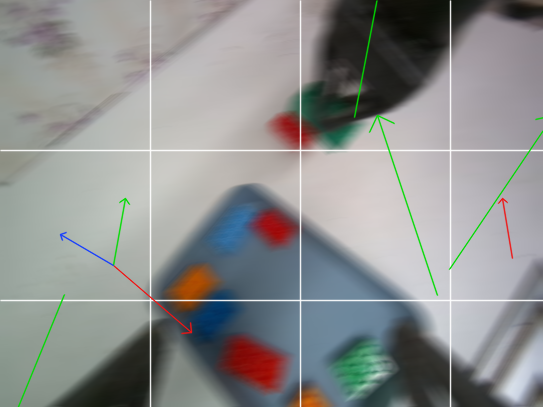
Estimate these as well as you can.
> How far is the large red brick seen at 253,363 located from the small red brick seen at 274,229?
0.146 m.
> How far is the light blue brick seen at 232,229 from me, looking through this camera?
0.320 m.
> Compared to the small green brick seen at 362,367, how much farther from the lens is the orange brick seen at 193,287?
0.063 m.
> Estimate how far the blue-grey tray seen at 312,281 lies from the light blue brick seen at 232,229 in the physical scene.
0.126 m.
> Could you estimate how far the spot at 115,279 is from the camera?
0.347 m.
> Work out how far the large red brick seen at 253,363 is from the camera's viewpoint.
0.256 m.
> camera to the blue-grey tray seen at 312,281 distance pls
0.295 m.
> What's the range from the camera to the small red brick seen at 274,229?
0.311 m.
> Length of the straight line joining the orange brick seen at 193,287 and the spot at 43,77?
0.484 m.
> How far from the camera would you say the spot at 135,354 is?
0.077 m.
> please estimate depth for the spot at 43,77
0.447 m.
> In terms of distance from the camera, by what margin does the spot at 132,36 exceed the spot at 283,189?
0.148 m.
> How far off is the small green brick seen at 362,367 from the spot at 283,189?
0.227 m.
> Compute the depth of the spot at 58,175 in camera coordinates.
0.450 m.
